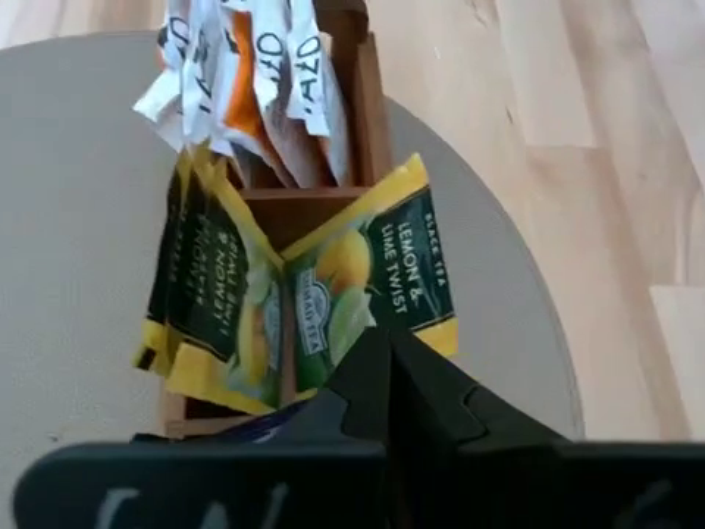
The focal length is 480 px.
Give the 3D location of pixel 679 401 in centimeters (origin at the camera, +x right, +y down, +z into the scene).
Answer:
(13.7, 5.8, 19.9)

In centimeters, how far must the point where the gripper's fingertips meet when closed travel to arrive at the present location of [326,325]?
5.9

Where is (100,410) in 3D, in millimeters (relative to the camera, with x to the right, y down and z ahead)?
(-94, 55, 175)

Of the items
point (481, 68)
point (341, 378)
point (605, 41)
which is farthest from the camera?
point (605, 41)

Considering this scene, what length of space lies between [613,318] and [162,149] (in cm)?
22.3

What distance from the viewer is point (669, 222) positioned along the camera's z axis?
0.238m

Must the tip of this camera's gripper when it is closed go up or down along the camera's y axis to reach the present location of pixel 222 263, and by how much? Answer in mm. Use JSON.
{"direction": "up", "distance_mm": 20}

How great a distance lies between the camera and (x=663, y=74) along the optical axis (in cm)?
28.3

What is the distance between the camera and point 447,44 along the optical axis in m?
0.276

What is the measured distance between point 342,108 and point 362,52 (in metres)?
0.028

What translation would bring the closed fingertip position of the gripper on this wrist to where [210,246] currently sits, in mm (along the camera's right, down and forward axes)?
(-47, -25, 20)

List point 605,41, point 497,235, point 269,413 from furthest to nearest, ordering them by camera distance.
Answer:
point 605,41, point 497,235, point 269,413

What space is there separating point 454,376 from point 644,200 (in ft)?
0.710

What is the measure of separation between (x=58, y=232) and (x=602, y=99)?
28.9 centimetres

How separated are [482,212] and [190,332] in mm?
159

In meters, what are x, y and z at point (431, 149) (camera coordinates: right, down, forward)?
(0.040, -0.058, 0.242)

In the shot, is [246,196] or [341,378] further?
[246,196]

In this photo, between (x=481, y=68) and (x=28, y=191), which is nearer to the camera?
(x=28, y=191)

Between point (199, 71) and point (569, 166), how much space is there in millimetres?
188

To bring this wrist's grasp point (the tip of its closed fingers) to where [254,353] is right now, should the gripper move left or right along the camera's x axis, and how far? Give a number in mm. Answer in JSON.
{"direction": "left", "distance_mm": 39}

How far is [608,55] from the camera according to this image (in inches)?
11.26

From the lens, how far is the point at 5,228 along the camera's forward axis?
0.661ft

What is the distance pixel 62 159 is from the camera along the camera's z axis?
0.219 meters

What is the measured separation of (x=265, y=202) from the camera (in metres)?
0.166

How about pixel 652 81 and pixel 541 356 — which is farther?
pixel 652 81

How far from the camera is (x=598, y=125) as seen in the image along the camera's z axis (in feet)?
0.856

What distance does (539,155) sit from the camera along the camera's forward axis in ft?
0.813
